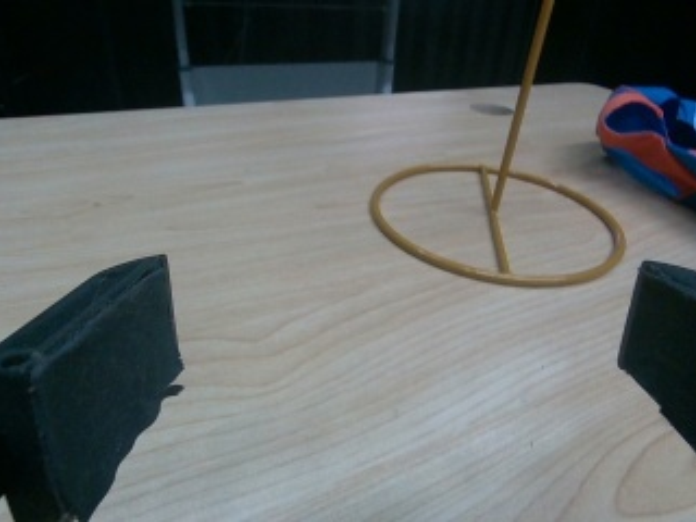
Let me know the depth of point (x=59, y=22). Roughly 55.6 in
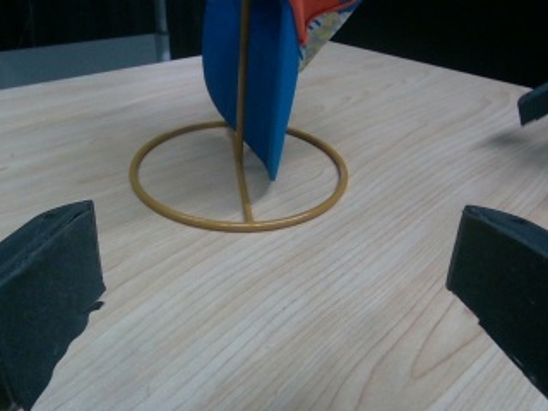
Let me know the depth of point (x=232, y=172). Roughly 10.8 in
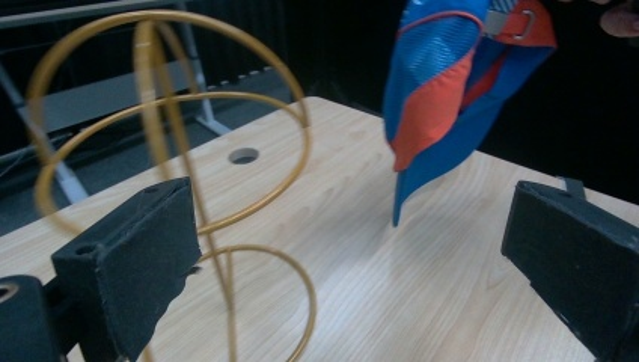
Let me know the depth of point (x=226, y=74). Roughly 94.1 in
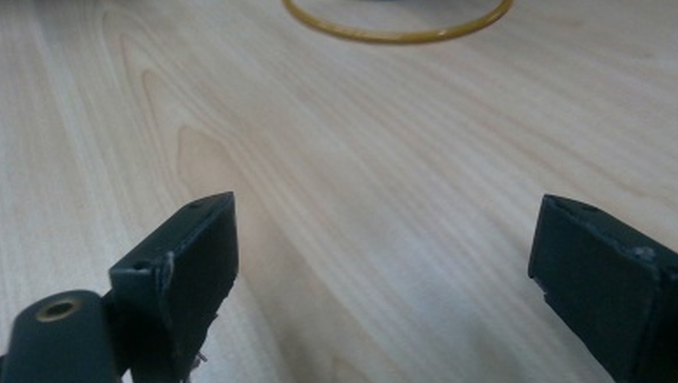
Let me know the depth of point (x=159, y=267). Roughly 2.5 in
